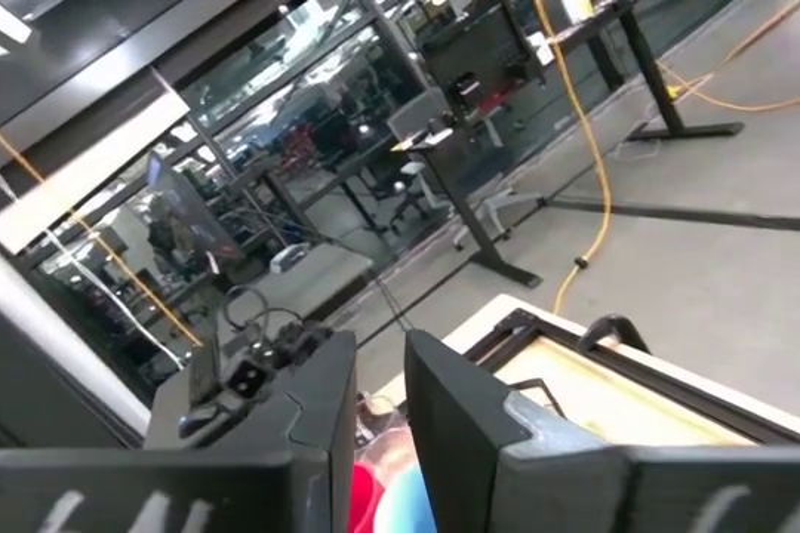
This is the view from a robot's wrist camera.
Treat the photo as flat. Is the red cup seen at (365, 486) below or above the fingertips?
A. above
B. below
B

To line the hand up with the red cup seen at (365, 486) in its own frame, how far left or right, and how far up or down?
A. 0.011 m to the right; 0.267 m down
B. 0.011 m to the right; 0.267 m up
A

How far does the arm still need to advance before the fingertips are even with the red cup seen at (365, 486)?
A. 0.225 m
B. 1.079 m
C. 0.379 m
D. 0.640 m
A

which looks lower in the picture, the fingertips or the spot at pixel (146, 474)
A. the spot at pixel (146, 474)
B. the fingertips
A

